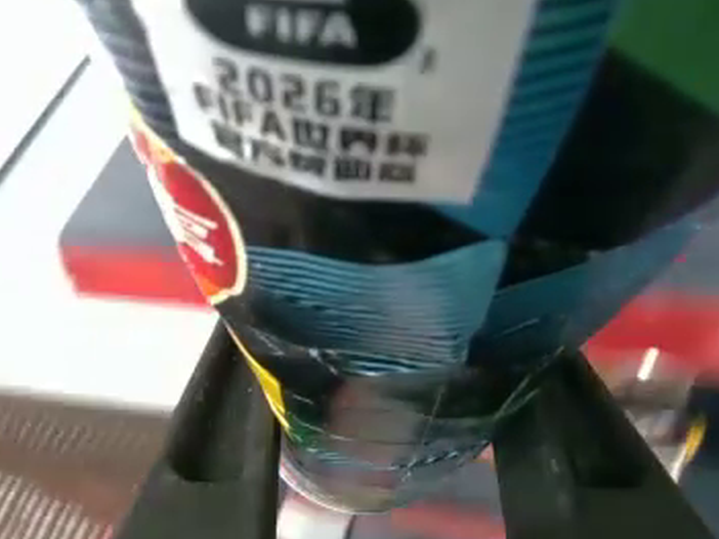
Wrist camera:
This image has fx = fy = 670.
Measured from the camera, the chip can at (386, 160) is 0.044 metres away.
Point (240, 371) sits 0.095 metres from the camera.
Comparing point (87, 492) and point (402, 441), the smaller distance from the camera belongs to point (402, 441).
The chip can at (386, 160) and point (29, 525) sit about 0.510 metres from each other.
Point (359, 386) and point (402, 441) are 0.017 metres apart.
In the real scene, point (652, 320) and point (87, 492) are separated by 0.386 metres, point to point.
